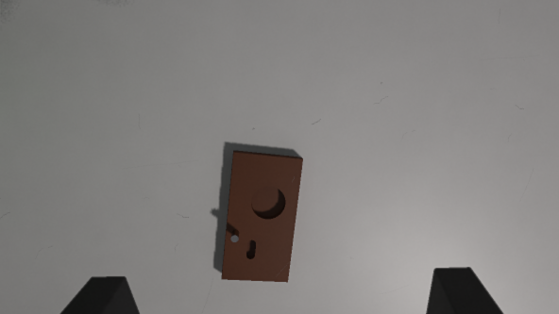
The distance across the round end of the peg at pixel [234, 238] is 6 mm.
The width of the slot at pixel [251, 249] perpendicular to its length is 7 mm.
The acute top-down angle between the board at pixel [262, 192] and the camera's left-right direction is 84°.
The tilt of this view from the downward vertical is 9°.
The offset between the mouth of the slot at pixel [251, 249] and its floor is 6 mm.
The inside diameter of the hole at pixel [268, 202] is 28 mm.
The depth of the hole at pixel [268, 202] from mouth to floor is 7 mm.
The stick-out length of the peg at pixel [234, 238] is 13 mm.
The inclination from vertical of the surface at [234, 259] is 90°.
